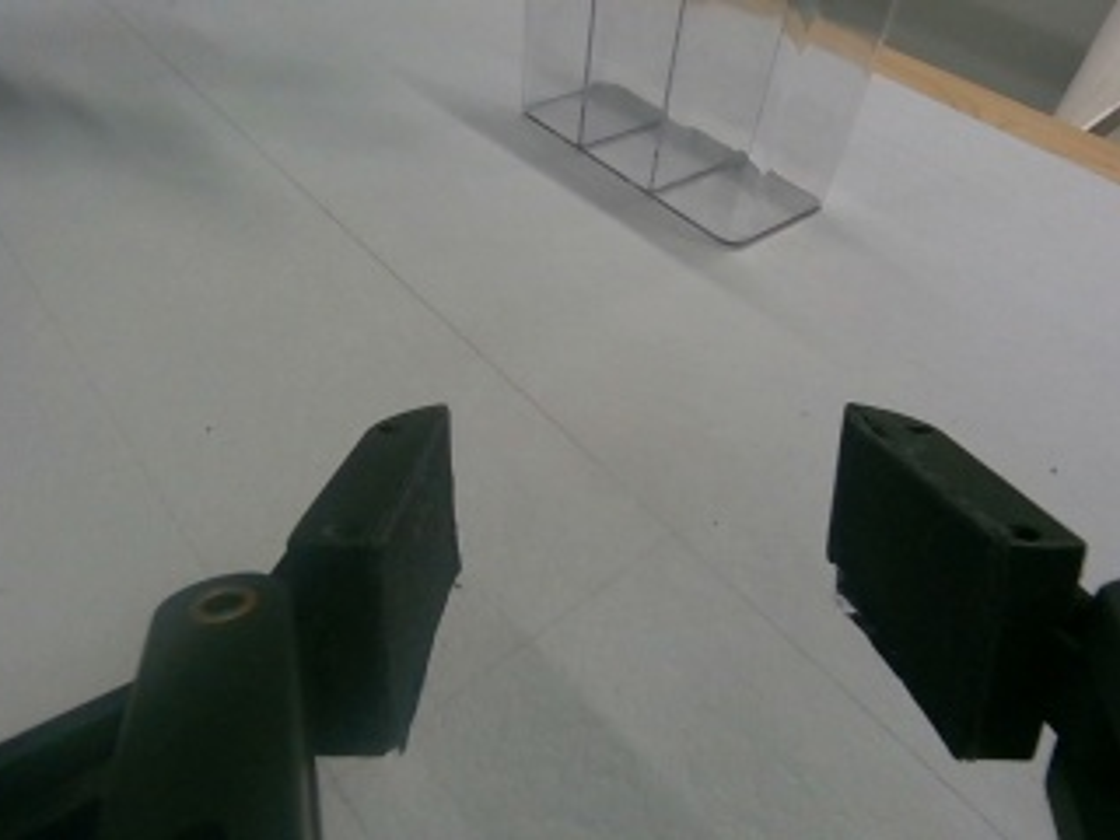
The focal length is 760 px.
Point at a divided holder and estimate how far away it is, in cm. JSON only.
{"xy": [698, 92], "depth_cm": 25.5}
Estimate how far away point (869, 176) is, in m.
0.322
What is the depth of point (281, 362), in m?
0.217
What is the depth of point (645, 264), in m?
0.266
